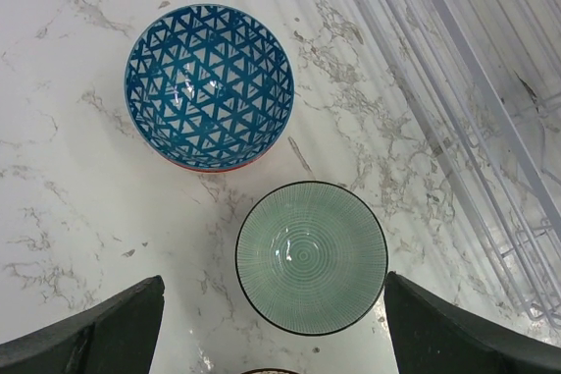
**Question:** Is the dish rack @ (484, 49) farther right than the robot hand?
**Answer:** Yes

**Question:** Identify which of the green bowl @ (312, 254) and the patterned bowl @ (209, 83) is closer to the gripper's fingertips.
**Answer:** The green bowl

**Question:** Toward the green bowl @ (312, 254) in the image: is the dish rack @ (484, 49) moved up or down?
**Answer:** Down

